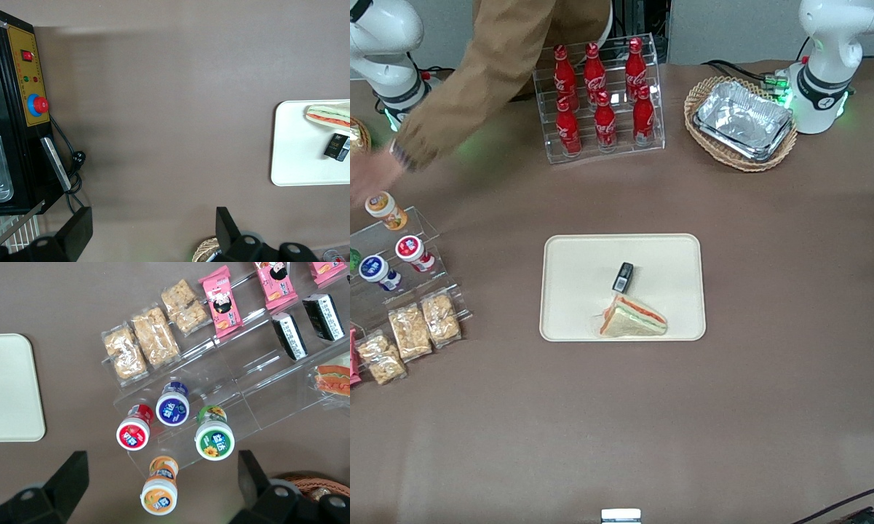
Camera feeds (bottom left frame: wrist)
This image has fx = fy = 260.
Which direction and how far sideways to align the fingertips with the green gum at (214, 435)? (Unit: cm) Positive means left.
-5.4
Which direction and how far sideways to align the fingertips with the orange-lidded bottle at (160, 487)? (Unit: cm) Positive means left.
2.3
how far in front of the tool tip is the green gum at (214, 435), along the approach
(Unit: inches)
7.7
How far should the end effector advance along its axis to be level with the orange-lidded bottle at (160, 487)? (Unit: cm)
20.7
